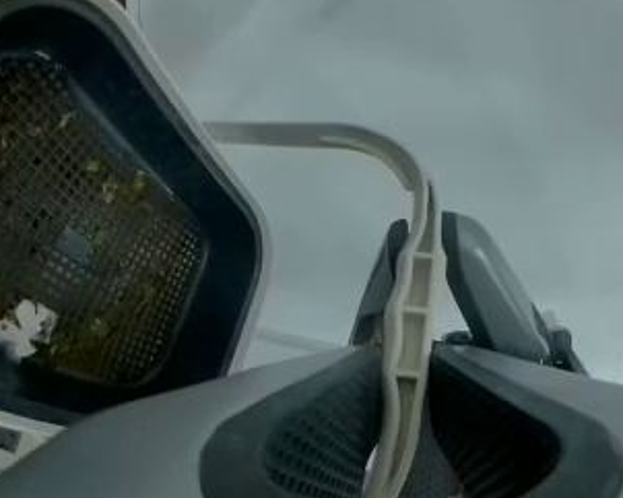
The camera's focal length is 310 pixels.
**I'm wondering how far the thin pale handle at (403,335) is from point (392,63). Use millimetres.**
about 271 mm

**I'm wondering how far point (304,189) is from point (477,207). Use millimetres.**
about 205 mm

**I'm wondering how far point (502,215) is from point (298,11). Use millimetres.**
about 318 mm

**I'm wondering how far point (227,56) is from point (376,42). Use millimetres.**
about 178 mm

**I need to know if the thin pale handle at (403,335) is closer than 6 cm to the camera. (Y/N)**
N

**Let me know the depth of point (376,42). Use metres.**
about 0.26 m

